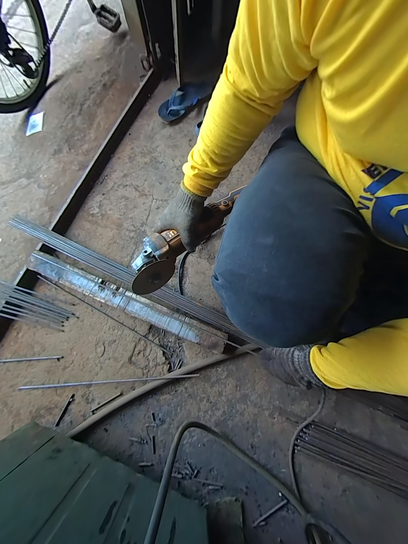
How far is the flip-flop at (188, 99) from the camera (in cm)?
75.6
